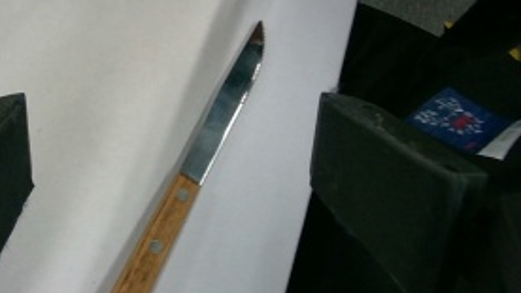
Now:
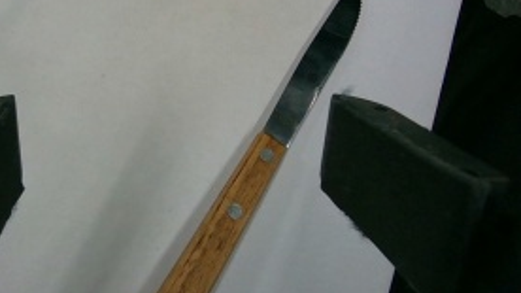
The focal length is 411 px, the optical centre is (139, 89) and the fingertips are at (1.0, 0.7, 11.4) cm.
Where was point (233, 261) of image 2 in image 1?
[155, 291]
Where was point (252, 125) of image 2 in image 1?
[171, 167]
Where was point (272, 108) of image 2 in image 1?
[188, 150]
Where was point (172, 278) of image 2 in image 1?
out of view
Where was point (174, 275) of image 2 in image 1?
out of view
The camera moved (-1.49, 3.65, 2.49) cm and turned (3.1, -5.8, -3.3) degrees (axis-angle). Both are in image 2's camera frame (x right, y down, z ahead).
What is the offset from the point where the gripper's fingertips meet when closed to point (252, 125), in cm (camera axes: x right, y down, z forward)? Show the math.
Match in image 1: (171, 167)
Lens distortion: small
With the camera's turn undone = (171, 167) rotated by (-3.1, 5.8, 3.3) degrees = (209, 194)
Shift in y = 194 - 125 = 69 px
Pixels from centre = 194 - 89 = 105 px
Depth = (focal length × move down - pixels from centre × move ahead) / shift = (411 × 3.65 - 105 × 2.49) / 69 = (1500.15 - 261.45) / 69 = 1238.7 / 69 = 18.0 cm
Right of the camera = (x - centre x) × depth / focal length = (252 - 139) × 18.0 / 411 = 4.9 cm
Down from the camera = (y - centre y) × depth / focal length = (125 - 89) × 18.0 / 411 = 1.6 cm
Offset = (right, down, depth) - fingertips = (4.9, 1.6, 18.0) - (1.0, 0.7, 11.4) = (3.9, 0.9, 6.6) cm
Is that point where the fingertips would close? no
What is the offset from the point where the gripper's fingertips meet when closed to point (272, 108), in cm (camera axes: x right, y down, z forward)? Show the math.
Match in image 1: (188, 150)
Lens distortion: small
With the camera's turn undone = (188, 150) rotated by (-3.1, 5.8, 3.3) degrees = (227, 178)
Shift in y = 178 - 108 = 70 px
Pixels from centre = 178 - 89 = 89 px
Depth = (focal length × move down - pixels from centre × move ahead) / shift = (411 × 3.65 - 89 × 2.49) / 70 = (1500.15 - 221.61) / 70 = 1278.54 / 70 = 18.3 cm
Right of the camera = (x - centre x) × depth / focal length = (272 - 139) × 18.3 / 411 = 5.9 cm
Down from the camera = (y - centre y) × depth / focal length = (108 - 89) × 18.3 / 411 = 0.8 cm
Offset = (right, down, depth) - fingertips = (5.9, 0.8, 18.3) - (1.0, 0.7, 11.4) = (4.9, 0.1, 6.9) cm
Is that point where the fingertips would close? no
